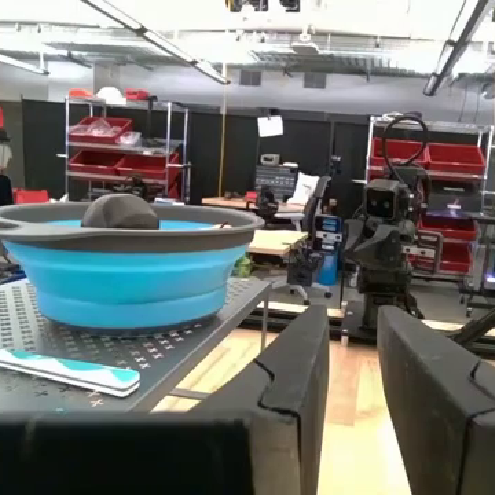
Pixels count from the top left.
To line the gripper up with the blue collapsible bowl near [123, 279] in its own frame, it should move 13 centimeters left and 6 centimeters down.
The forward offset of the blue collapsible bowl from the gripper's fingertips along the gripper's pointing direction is 16 centimeters.
